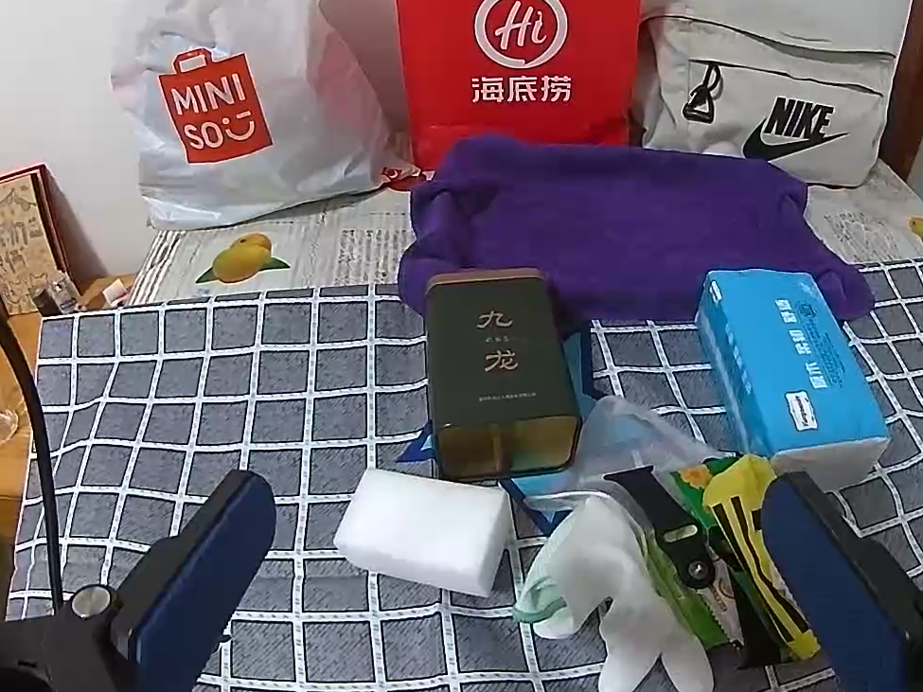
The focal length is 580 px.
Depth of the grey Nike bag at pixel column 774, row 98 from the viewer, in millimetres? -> 553 millimetres.
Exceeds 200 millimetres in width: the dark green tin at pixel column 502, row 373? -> Nope.
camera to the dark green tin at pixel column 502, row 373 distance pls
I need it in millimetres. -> 324 millimetres.
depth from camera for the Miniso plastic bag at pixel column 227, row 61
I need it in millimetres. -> 390 millimetres.
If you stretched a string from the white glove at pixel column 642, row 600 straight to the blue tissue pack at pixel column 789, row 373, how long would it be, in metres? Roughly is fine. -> 0.17 metres.
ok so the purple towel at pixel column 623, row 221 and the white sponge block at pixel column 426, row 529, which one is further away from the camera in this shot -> The purple towel.
